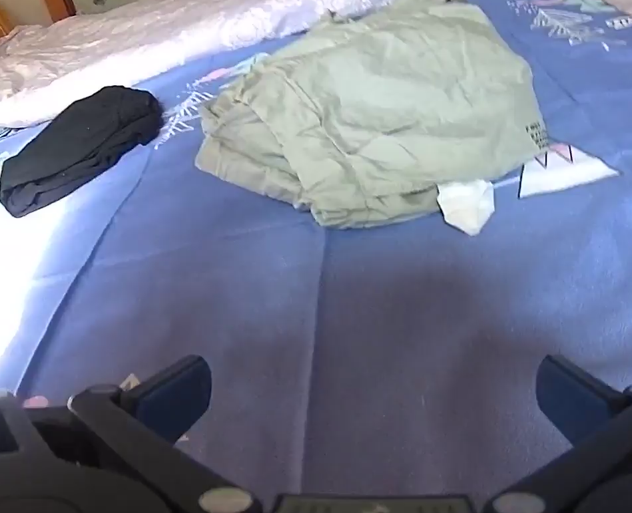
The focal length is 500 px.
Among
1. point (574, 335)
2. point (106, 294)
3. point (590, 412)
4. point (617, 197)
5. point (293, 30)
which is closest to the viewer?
point (590, 412)

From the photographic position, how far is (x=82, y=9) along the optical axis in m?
2.098

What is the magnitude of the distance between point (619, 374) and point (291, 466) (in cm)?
17.0

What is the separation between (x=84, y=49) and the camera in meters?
1.070

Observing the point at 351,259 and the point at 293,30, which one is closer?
the point at 351,259

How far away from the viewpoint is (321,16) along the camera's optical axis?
31.59 inches

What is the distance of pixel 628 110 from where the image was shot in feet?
1.263

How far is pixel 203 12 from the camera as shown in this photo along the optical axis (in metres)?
0.883

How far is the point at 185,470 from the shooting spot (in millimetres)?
66

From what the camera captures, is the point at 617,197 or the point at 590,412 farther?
the point at 617,197

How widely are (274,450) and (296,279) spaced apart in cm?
13.0

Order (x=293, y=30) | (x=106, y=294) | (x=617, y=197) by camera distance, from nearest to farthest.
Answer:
1. (x=617, y=197)
2. (x=106, y=294)
3. (x=293, y=30)

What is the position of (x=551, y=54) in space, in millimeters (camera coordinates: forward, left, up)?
(519, -281, 249)

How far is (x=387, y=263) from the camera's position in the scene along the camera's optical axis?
12.86 inches

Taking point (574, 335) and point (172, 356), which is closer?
point (574, 335)

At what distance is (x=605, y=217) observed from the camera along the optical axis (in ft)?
0.956

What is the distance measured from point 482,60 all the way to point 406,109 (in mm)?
91

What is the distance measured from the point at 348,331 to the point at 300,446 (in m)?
0.079

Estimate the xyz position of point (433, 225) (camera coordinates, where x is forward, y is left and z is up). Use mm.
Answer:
(343, -82, 22)

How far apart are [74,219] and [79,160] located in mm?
122

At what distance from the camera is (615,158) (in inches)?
13.23

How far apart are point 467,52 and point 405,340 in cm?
27.7

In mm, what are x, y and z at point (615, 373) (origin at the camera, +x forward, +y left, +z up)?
(207, -146, -59)
